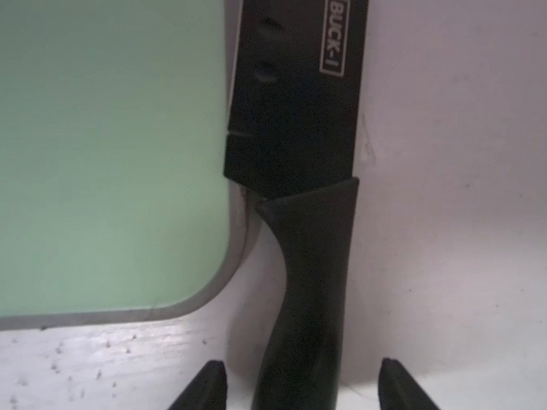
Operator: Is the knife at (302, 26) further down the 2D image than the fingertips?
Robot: no
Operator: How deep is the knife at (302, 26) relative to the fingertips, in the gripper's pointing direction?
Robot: 0.044 m
